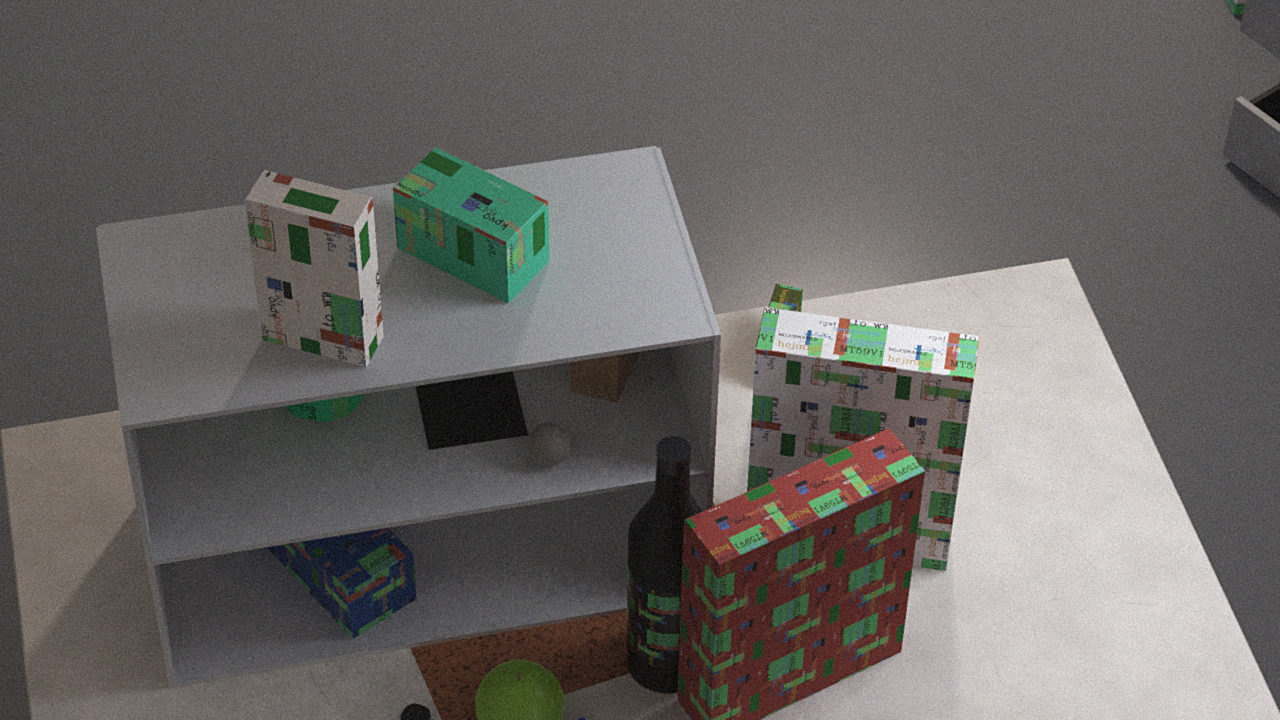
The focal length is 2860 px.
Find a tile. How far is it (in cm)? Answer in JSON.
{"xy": [471, 410], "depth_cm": 262.3}
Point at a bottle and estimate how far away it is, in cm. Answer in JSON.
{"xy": [659, 570], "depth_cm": 251.0}
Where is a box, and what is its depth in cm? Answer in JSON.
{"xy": [861, 398], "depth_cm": 258.5}
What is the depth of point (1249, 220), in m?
3.977
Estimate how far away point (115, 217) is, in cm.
395.4
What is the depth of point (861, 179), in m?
4.023
